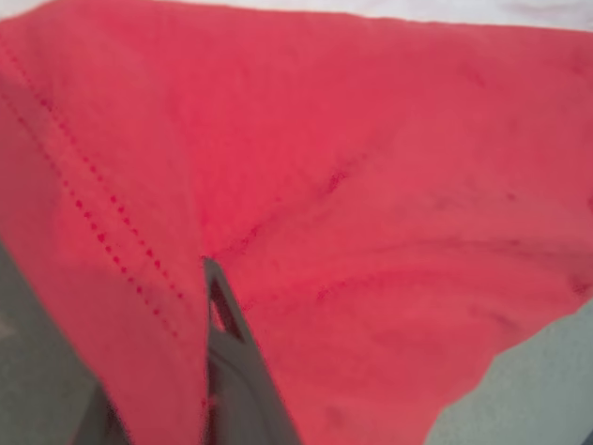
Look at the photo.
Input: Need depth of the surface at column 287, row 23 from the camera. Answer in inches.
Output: 5.6 inches.
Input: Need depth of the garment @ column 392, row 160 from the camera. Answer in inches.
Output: 6.5 inches.
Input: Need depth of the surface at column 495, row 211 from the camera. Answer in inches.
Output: 7.7 inches.
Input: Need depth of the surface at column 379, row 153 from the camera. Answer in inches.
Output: 6.4 inches.
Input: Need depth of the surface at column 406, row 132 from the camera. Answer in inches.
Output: 6.8 inches.
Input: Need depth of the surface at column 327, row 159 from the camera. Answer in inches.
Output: 5.9 inches.
